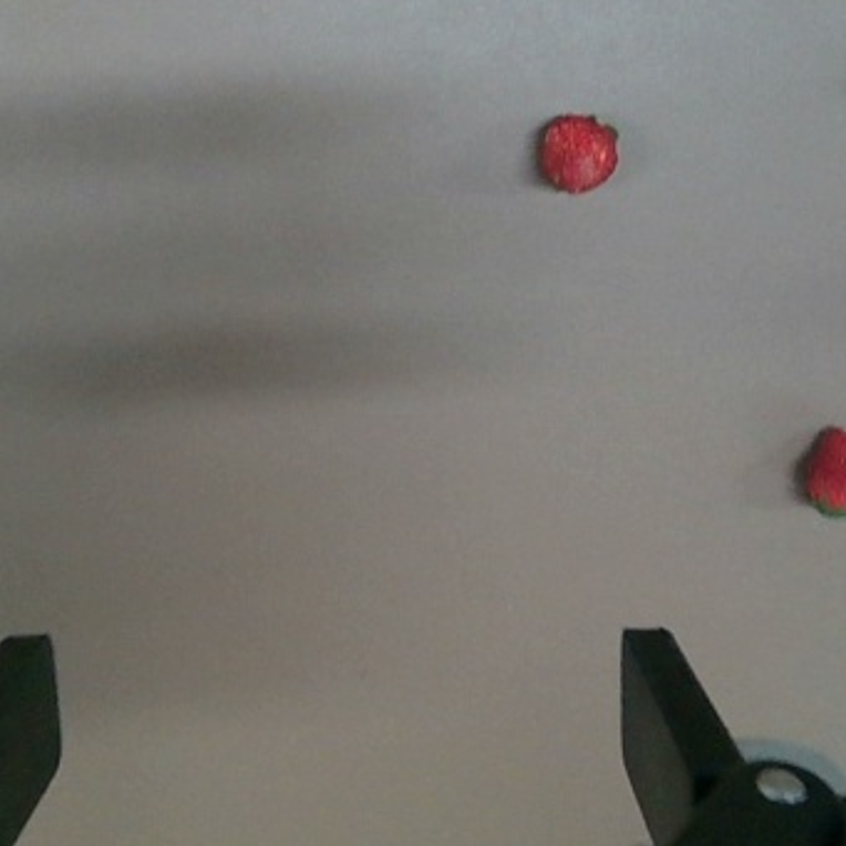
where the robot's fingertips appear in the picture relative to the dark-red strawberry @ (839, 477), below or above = Below.
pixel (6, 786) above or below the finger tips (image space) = Below.
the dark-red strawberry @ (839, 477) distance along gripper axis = 0.251 meters.
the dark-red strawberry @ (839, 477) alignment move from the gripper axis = 0.206 meters right, then 0.050 meters down.
